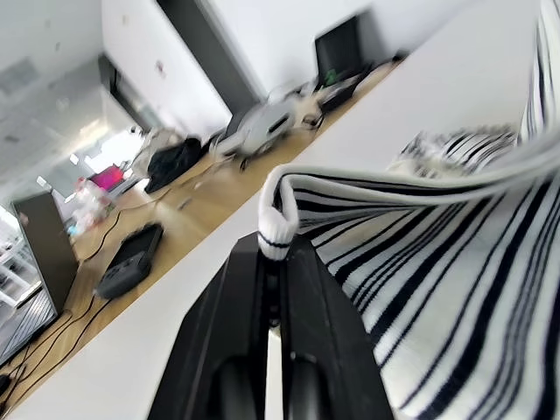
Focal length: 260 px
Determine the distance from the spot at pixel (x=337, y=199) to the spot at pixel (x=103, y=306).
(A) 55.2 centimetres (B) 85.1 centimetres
A

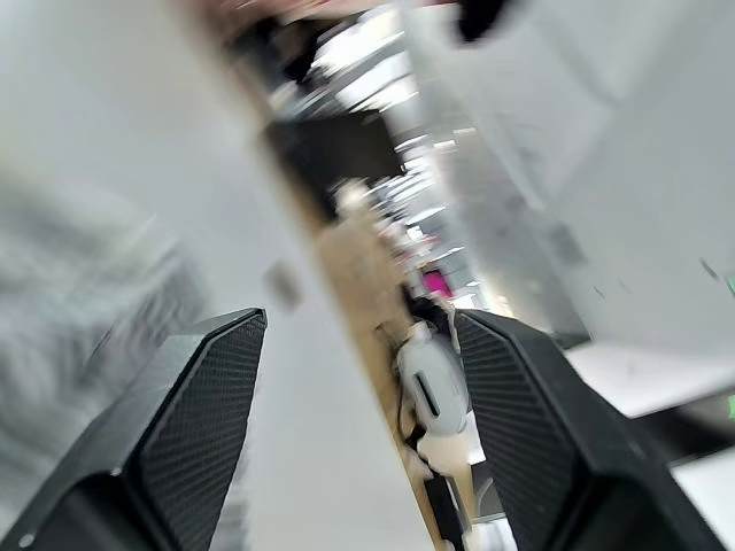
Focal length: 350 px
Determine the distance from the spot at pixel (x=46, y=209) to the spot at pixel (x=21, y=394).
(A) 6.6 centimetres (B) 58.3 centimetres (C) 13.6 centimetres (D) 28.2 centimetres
A

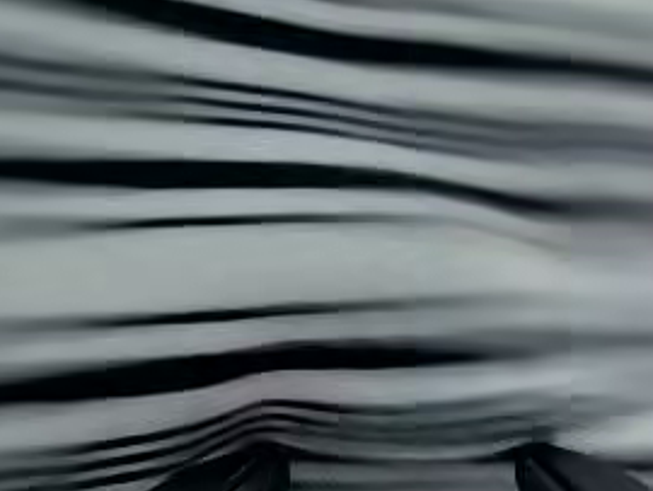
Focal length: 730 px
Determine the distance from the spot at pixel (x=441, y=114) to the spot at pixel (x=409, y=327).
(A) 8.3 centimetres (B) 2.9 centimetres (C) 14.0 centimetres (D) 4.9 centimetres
B

